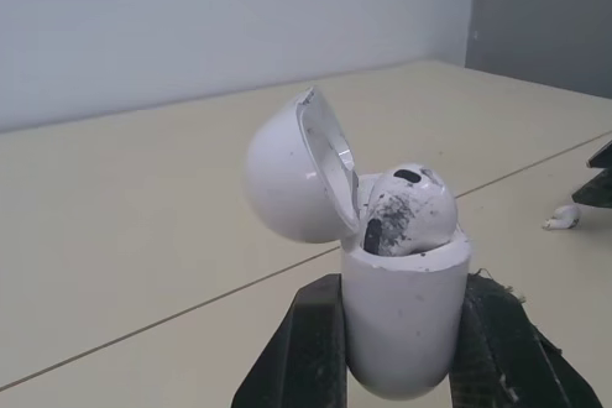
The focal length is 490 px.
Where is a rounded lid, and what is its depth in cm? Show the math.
Location: (301, 179)
Endpoints: (273, 116), (329, 240)
Span in the image = √((329 - 273)² + (240 - 116)²) = 136 px
Real span ≈ 2.0 cm
Depth = focal length · real span / span in the image = 490 · 2.0 / 136 = 7.2 cm
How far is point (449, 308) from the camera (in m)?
0.073
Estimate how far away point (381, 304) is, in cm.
7.2
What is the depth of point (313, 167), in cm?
6.6
